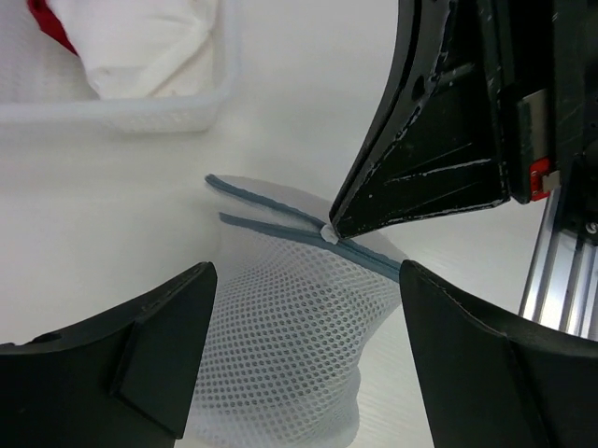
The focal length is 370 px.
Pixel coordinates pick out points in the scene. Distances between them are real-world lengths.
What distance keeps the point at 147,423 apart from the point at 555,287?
0.44 meters

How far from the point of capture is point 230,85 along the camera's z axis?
30.6 centimetres

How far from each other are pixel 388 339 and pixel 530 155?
260mm

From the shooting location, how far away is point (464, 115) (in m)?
0.15

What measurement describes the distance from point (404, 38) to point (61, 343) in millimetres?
159

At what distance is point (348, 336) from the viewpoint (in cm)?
21.0

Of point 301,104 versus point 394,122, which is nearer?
point 394,122

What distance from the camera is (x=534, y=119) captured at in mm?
132

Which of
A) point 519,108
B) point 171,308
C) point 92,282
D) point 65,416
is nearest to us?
point 65,416

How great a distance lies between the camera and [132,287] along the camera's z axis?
0.35m

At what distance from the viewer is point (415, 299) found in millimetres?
128

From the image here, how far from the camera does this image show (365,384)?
1.134ft

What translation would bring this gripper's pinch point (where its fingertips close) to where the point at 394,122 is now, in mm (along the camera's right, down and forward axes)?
(37, -62, 5)

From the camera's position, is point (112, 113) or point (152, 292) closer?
point (152, 292)

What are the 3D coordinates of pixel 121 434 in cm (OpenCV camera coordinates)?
(-4.0, 4.6, 7.9)

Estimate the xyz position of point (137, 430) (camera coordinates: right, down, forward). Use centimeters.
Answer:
(-3.9, 4.8, 8.4)

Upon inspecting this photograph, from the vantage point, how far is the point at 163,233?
0.37m

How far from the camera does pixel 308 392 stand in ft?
0.65

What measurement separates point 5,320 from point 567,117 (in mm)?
436

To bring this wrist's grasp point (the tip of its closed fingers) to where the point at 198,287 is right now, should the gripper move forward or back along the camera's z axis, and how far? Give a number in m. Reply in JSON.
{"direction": "back", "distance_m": 0.022}

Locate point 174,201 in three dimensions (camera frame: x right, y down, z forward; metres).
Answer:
(-0.134, -0.024, 0.377)

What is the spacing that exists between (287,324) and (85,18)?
1.142 feet

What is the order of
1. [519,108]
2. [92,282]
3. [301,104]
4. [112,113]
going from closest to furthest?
[519,108] < [112,113] < [92,282] < [301,104]

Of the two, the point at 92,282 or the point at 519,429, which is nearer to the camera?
the point at 519,429

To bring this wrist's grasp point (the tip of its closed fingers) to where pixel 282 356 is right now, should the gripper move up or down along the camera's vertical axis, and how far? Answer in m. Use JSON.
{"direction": "down", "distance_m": 0.055}

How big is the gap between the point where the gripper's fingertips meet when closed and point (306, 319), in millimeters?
70

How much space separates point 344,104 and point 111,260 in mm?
305
